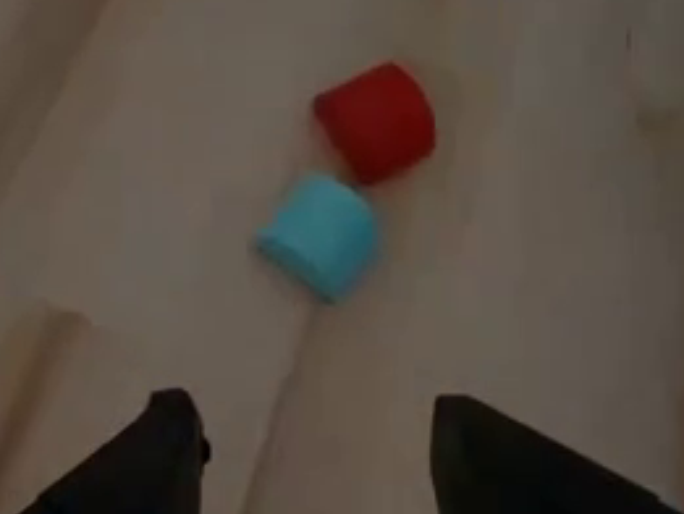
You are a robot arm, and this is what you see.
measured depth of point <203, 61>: 32 centimetres
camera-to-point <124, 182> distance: 30 centimetres
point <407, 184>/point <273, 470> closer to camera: point <273, 470>
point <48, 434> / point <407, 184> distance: 15 centimetres
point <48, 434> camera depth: 26 centimetres
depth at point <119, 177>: 30 centimetres
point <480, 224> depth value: 31 centimetres
